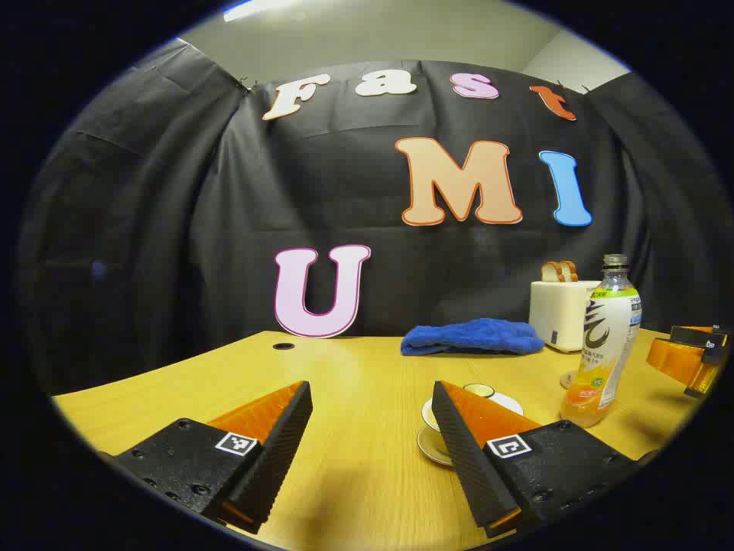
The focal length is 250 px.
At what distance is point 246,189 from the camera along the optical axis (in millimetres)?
679

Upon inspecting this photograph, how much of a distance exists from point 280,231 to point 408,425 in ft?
2.091

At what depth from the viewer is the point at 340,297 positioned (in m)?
0.656

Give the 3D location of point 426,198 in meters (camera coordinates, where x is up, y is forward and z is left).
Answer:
(0.244, 0.636, -0.163)

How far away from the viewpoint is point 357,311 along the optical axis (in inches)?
26.18

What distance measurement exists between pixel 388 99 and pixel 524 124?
50.1 cm

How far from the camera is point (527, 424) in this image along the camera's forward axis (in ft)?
0.237

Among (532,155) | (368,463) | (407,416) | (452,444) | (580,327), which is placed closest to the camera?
(452,444)

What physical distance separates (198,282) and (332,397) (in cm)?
62.6

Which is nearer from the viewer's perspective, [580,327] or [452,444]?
[452,444]

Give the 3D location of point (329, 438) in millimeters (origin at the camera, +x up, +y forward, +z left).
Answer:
(-189, 197, 41)

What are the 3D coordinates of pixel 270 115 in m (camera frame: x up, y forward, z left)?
(0.701, 0.698, 0.380)

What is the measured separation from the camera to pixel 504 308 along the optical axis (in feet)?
2.000

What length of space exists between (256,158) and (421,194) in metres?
0.568

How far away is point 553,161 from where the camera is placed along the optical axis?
547 mm

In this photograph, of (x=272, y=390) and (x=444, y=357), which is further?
(x=444, y=357)

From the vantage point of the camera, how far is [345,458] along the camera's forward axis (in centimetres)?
16.3

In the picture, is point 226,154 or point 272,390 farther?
point 226,154

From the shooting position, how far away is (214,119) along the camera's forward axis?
0.629 meters

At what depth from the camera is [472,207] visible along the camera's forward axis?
0.619 m

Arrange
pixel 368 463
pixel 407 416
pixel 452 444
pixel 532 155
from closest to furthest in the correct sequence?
pixel 452 444
pixel 368 463
pixel 407 416
pixel 532 155

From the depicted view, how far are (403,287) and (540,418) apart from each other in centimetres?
51.5

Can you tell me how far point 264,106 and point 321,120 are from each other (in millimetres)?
295
